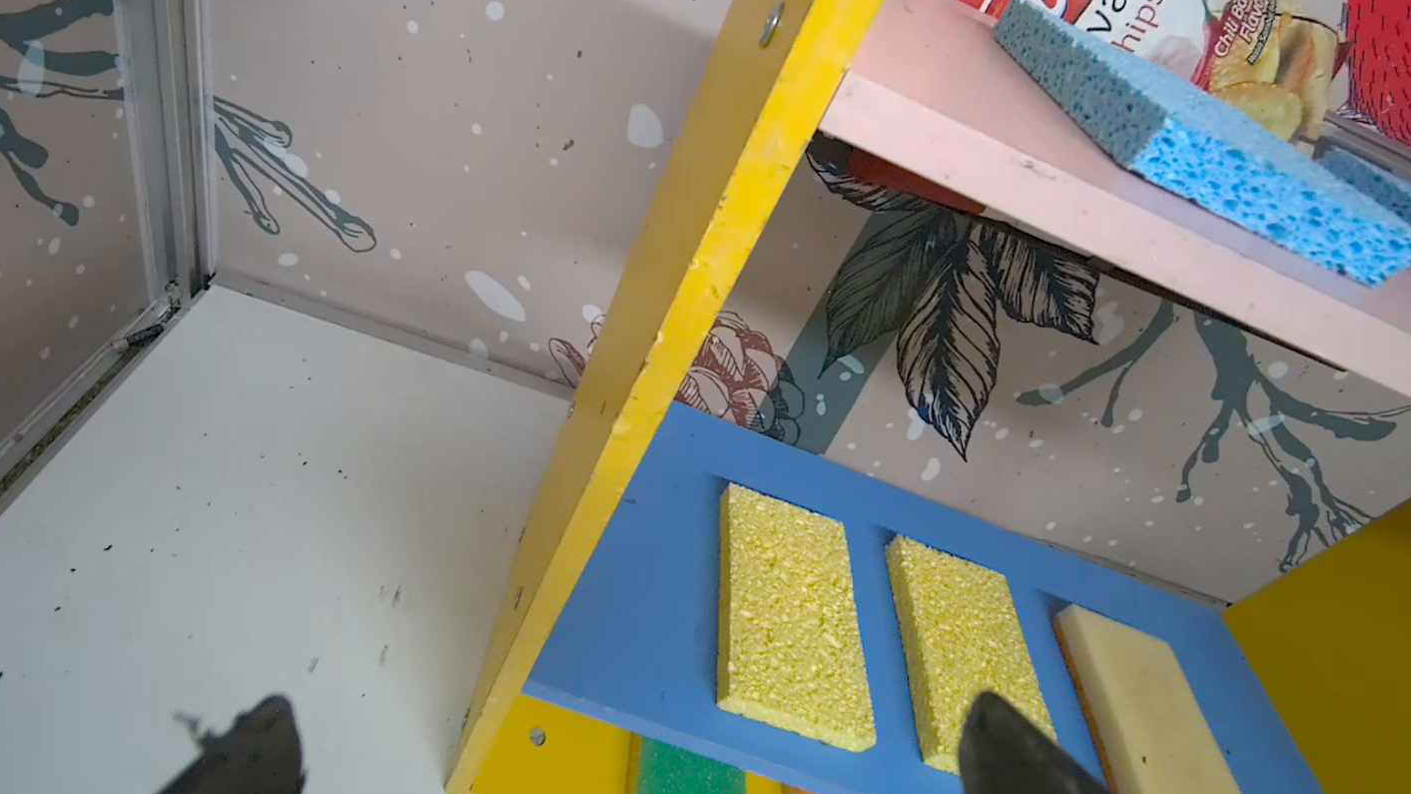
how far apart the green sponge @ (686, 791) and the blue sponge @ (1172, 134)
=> approximately 391mm
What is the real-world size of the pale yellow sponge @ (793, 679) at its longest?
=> approximately 118mm
